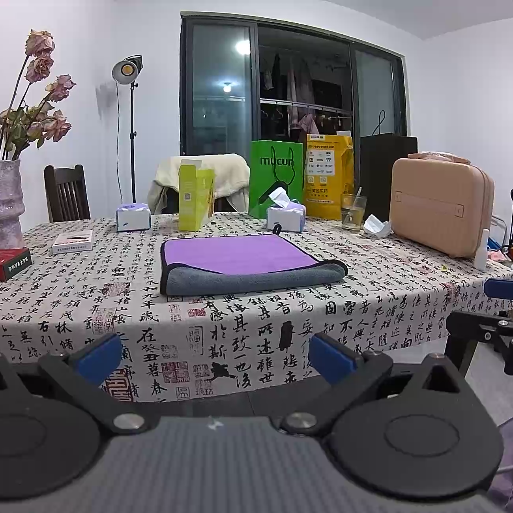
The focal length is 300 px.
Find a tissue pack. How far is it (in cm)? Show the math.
Location: (133, 216)
Endpoints: (116, 218), (150, 216)
Size in pixels = sqrt((150 - 116)^2 + (218 - 216)^2) = 34 px
Actual size: about 9.9 cm
Depth = focal length * actual size / size in pixels = 300 * 9.9 / 34 = 87.4 cm
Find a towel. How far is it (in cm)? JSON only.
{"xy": [232, 170], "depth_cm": 175.9}
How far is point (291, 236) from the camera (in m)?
0.755
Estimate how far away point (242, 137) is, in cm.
242.5
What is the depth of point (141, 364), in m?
0.363
